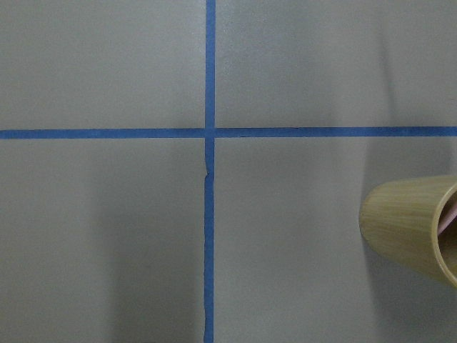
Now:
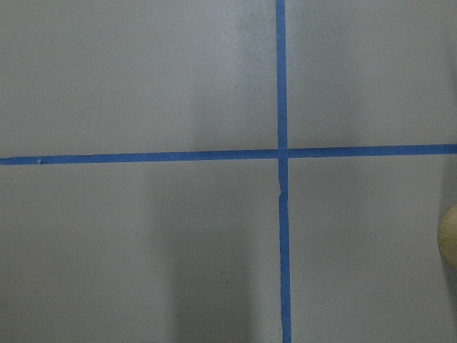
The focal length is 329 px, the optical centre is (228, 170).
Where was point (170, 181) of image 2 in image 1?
[89, 159]
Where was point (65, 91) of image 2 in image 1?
out of view
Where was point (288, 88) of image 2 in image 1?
[216, 65]
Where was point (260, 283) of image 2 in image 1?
[183, 267]
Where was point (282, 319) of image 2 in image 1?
[205, 304]
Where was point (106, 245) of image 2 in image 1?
[17, 228]
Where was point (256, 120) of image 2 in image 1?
[183, 97]
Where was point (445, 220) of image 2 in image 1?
[366, 202]
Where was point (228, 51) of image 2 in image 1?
[155, 23]
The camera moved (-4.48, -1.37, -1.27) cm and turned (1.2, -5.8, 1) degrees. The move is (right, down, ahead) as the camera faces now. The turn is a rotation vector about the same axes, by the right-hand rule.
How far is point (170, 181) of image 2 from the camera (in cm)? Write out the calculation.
Same point in image 1: (89, 159)
Lens distortion: small
Without the rotation = (89, 159) rotated by (-1.2, 5.8, -1) degrees = (127, 168)
Shift in x = 127 - 170 = -43 px
Pixels from centre = 127 - 228 = -101 px
Depth = (focal length * move right - pixels from centre * move ahead) / shift = (329 * (-4.48) - (-101) * (-1.27)) / (-43) = (-1473.92 - 128.27) / (-43) = -1602.19 / (-43) = 37.3 cm
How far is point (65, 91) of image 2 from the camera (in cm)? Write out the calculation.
Same point in image 1: out of view, so can't triangulate
Depth by eye ≈ 38.9 cm
